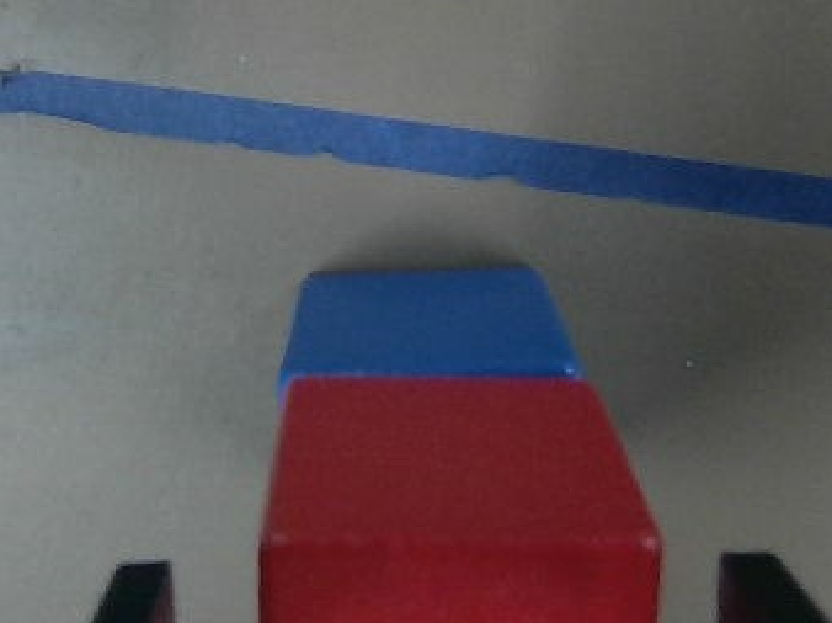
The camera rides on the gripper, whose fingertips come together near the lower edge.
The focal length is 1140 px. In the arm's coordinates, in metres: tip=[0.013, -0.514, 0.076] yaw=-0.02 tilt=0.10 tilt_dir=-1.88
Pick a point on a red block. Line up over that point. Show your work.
Red block: pixel (464, 587)
Spot straight below the gripper: (443, 612)
Error right in the image ≈ 0.002 m
Error up in the image ≈ 0.015 m
Image right, in the arm's axes = (cos(yaw), sin(yaw)) = (cos(-0.02), sin(-0.02)) = (1.000, -0.020)
Image up, in the arm's axes = (-sin(yaw), cos(yaw)) = (0.020, 1.000)
Move = error right × image right + error up × image up = 0.002 × (1.000, -0.020) + 0.015 × (0.020, 1.000) = (0.002, 0.015) m
New position = tip + move = (0.013, -0.514) + (0.002, 0.015) = (0.015, -0.499) m
Distance to move = √(0.002² + 0.015²) = 0.015 m
Lined up before moving (within 0.02 m)? 0.015 < 0.02, so yes
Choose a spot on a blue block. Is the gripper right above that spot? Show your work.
Blue block: pixel (427, 328)
Spot straight below the gripper: (443, 612)
Error right in the image ≈ -0.002 m
Error up in the image ≈ 0.026 m
Image right, in the arm's axes = (cos(yaw), sin(yaw)) = (cos(-0.02), sin(-0.02)) = (1.000, -0.020)
Image up, in the arm's axes = (-sin(yaw), cos(yaw)) = (0.020, 1.000)
Move = error right × image right + error up × image up = -0.002 × (1.000, -0.020) + 0.026 × (0.020, 1.000) = (-0.001, 0.026) m
New position = tip + move = (0.013, -0.514) + (-0.001, 0.026) = (0.012, -0.488) m
Distance to move = √((-0.001)² + 0.026²) = 0.026 m
Lined up (within 0.02 m)? 0.026 ≥ 0.02, so no
